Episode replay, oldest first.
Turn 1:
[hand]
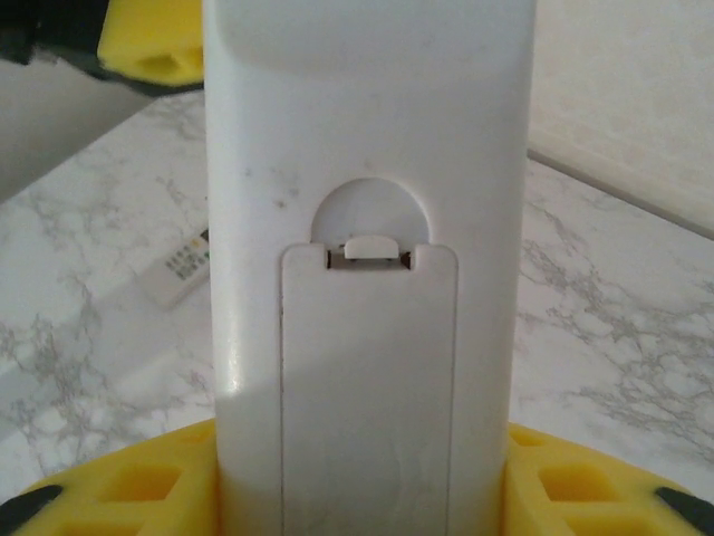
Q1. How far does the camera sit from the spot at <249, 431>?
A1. Around 6.5 centimeters

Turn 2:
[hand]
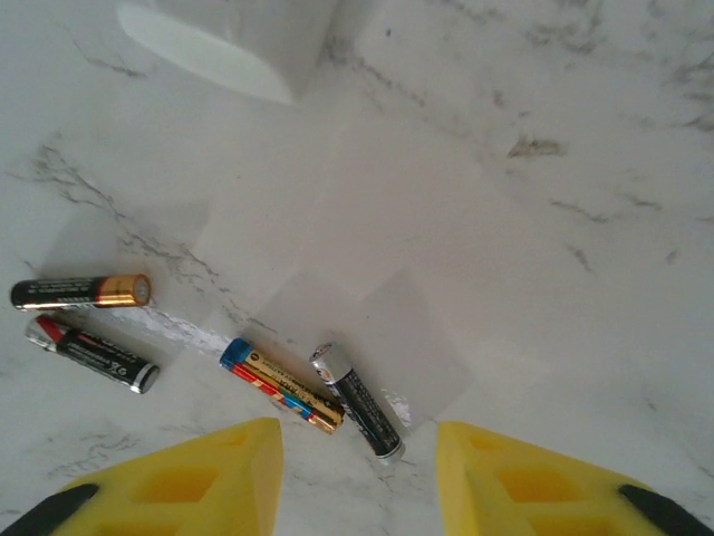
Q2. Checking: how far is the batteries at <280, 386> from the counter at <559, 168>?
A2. Around 10.3 centimeters

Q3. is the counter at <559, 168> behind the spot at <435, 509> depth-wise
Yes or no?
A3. No

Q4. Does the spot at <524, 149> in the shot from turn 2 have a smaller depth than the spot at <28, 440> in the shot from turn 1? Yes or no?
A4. Yes

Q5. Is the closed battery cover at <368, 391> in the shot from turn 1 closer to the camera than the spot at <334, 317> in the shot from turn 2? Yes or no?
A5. Yes

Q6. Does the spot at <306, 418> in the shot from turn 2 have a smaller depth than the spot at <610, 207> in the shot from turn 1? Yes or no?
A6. Yes

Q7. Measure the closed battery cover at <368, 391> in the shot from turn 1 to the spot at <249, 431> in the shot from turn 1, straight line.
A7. Around 1.9 centimeters

